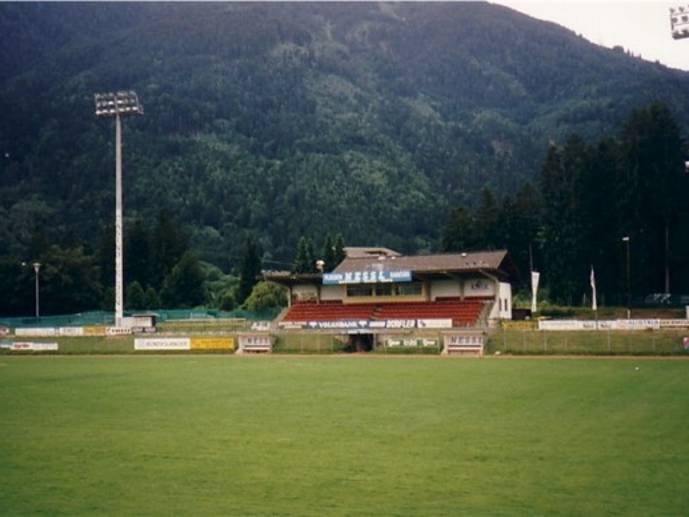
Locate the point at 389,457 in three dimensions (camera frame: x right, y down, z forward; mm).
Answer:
(810, 3558, 13471)

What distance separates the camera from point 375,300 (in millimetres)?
62367

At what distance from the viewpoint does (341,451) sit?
557 inches

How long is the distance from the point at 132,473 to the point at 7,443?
4.60 meters

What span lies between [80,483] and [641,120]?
2720 inches

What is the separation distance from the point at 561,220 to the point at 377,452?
6328 cm

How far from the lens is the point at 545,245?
250ft

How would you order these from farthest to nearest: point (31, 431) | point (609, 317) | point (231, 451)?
point (609, 317)
point (31, 431)
point (231, 451)

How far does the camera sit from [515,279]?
63.6 metres

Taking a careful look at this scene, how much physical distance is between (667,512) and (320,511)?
176 inches

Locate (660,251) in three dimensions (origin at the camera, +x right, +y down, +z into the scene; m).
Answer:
(28.78, -0.66, 68.24)

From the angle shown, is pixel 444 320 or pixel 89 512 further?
pixel 444 320

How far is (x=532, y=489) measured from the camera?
10876mm

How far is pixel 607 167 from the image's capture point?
71.3m

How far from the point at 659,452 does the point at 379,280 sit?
1875 inches

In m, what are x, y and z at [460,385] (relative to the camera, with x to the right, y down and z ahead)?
(4.05, 4.45, 26.31)

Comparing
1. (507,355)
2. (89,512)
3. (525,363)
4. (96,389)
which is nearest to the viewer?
(89,512)

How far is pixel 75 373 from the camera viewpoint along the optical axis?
3482cm

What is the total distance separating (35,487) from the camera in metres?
11.6

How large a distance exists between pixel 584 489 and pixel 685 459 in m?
3.06

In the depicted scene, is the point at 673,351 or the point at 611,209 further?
the point at 611,209

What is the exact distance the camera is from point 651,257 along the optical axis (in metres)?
68.4

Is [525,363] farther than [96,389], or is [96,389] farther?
[525,363]
